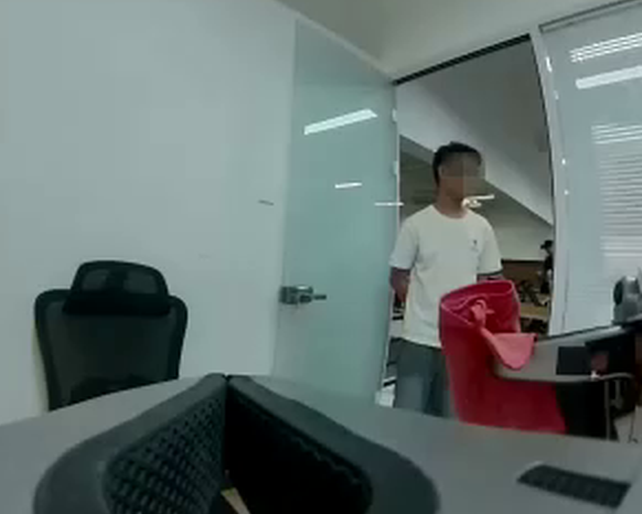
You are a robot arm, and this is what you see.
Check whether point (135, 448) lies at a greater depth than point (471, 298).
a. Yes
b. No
b. No
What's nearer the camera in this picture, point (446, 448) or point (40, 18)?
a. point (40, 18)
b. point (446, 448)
b. point (446, 448)
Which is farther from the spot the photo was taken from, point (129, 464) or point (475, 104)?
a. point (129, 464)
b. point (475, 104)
b. point (475, 104)
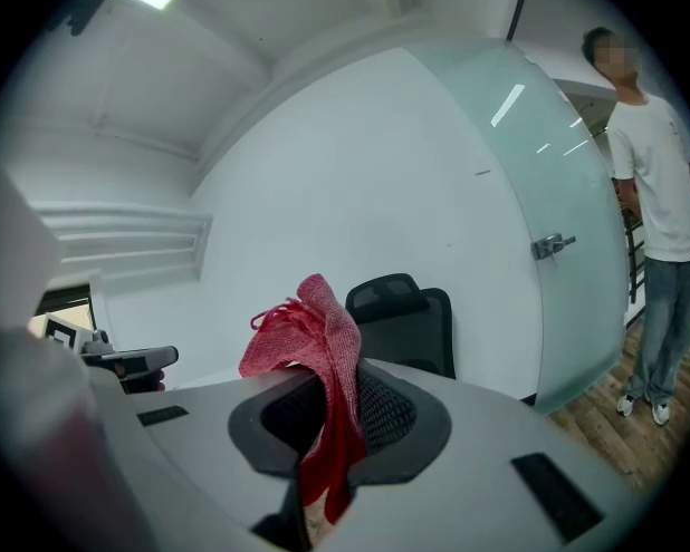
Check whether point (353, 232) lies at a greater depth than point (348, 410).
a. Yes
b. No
a. Yes
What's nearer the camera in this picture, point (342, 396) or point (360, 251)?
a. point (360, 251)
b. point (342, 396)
b. point (342, 396)
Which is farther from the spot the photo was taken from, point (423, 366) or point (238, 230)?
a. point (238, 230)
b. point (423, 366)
a. point (238, 230)
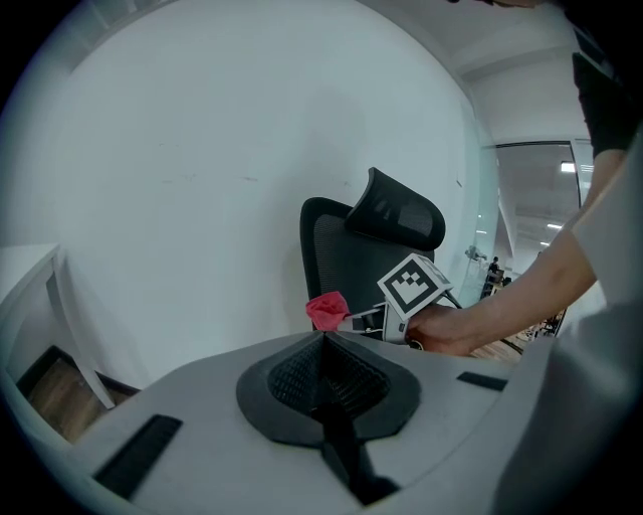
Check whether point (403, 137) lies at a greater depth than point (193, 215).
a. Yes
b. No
a. Yes
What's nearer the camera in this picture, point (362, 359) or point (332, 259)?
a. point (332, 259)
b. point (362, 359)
b. point (362, 359)
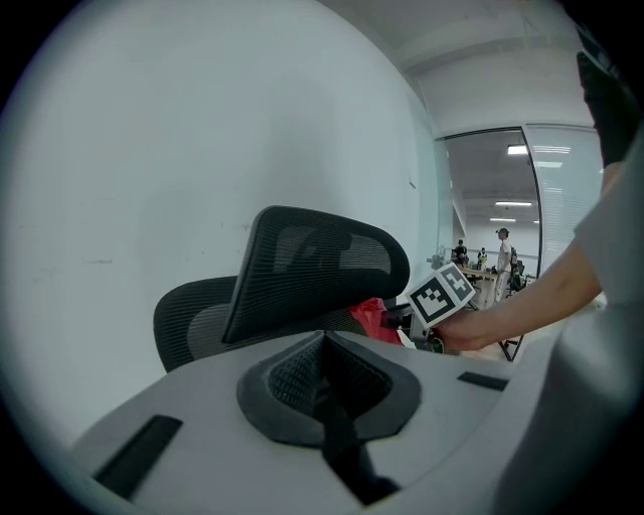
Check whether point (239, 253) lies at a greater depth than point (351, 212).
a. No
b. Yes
a. No
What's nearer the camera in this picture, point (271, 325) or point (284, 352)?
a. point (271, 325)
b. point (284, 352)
b. point (284, 352)
